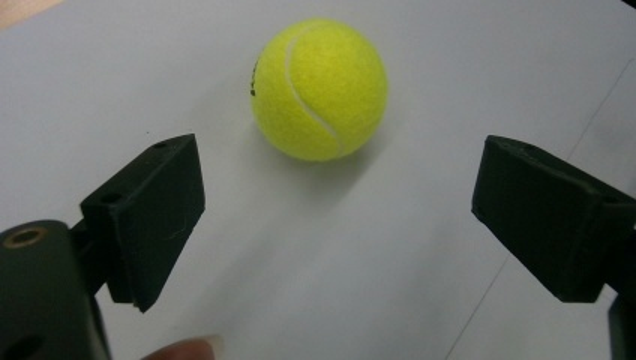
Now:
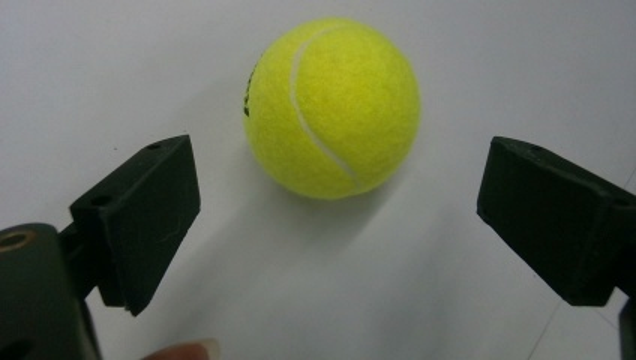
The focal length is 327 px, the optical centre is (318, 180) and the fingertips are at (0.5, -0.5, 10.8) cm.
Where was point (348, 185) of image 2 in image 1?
[334, 143]
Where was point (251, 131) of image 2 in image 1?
[257, 107]
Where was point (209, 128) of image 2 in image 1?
[221, 114]
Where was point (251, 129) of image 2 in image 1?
[257, 105]
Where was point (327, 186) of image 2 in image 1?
[317, 145]
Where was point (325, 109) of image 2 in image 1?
[312, 84]
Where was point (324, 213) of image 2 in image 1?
[318, 176]
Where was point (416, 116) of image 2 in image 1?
[383, 89]
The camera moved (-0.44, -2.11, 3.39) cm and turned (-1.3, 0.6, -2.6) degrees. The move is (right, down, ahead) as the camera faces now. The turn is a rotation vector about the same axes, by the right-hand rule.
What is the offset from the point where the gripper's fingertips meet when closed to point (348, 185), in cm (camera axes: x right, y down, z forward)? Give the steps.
In image 1: (334, 143)
Lens distortion: small
Without the rotation = (334, 143) rotated by (1.3, -0.6, 2.6) degrees = (332, 136)
Parallax in y = 136 - 185 = -49 px
Pixels from centre = 136 - 180 = -44 px
Depth = (focal length * move down - pixels from centre * move ahead) / parallax = (327 * (-2.11) - (-44) * 3.39) / (-49) = (-689.97 - (-149.16)) / (-49) = -540.81 / (-49) = 11.0 cm
Right of the camera = (x - centre x) * depth / focal length = (348 - 318) * 11.0 / 327 = 1.0 cm
Down from the camera = (y - centre y) * depth / focal length = (185 - 180) * 11.0 / 327 = 0.2 cm
Offset = (right, down, depth) - fingertips = (1.0, 0.2, 11.0) - (0.5, -0.5, 10.8) = (0.5, 0.7, 0.2) cm
Would the fingertips close on that exact spot? yes
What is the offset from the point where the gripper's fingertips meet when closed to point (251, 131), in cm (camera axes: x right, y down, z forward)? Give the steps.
In image 1: (257, 107)
Lens distortion: small
Without the rotation = (257, 107) rotated by (1.3, -0.6, 2.6) degrees = (257, 96)
Parallax in y = 96 - 131 = -35 px
Pixels from centre = 96 - 180 = -84 px
Depth = (focal length * move down - pixels from centre * move ahead) / parallax = (327 * (-2.11) - (-84) * 3.39) / (-35) = (-689.97 - (-284.76)) / (-35) = -405.21 / (-35) = 11.6 cm
Right of the camera = (x - centre x) * depth / focal length = (251 - 318) * 11.6 / 327 = -2.4 cm
Down from the camera = (y - centre y) * depth / focal length = (131 - 180) * 11.6 / 327 = -1.7 cm
Offset = (right, down, depth) - fingertips = (-2.4, -1.7, 11.6) - (0.5, -0.5, 10.8) = (-2.9, -1.2, 0.8) cm
Would the fingertips close on that exact spot? maybe
